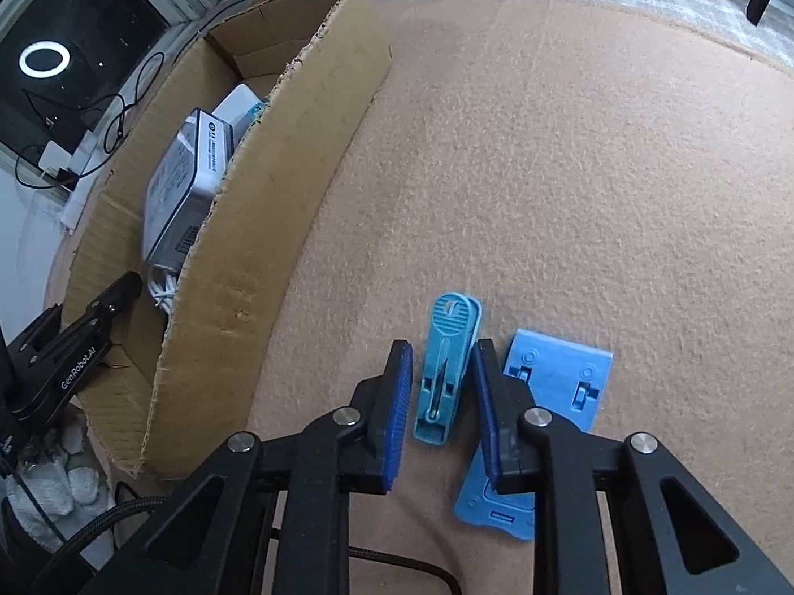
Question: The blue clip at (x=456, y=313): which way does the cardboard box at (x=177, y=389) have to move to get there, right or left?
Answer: Right

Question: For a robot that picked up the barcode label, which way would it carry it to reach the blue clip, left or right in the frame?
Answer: Right

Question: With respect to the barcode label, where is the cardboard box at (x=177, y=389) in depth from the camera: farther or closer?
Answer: Closer

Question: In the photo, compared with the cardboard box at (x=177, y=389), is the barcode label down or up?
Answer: Up

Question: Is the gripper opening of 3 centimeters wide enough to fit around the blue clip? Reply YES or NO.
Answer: YES

